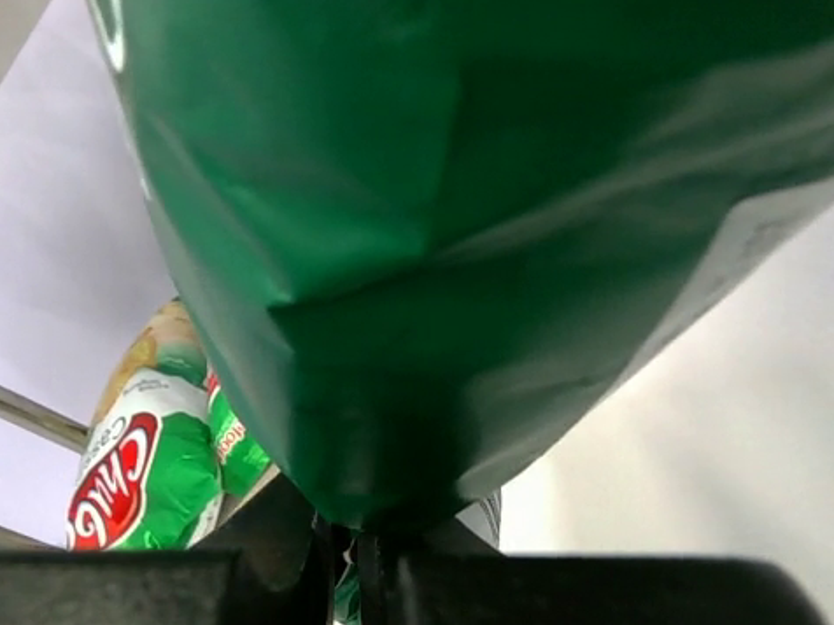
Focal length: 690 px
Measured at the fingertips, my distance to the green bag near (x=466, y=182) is 0.107 m.
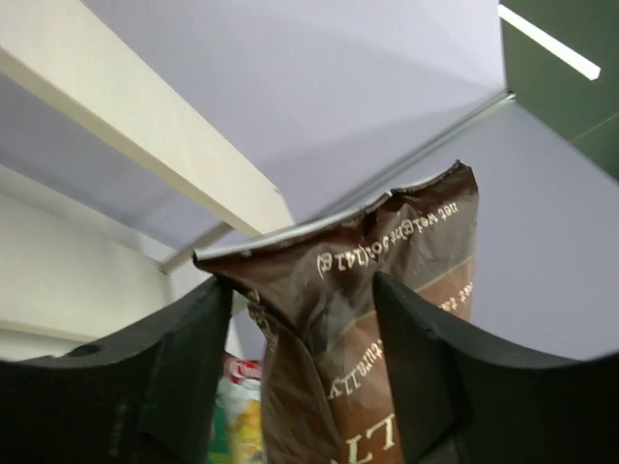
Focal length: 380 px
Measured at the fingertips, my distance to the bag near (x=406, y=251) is 0.044 m.
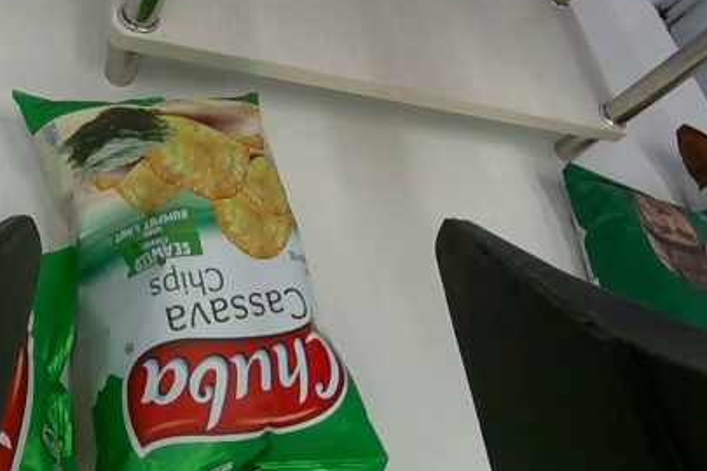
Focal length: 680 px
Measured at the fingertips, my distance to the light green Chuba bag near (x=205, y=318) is 0.222 m.
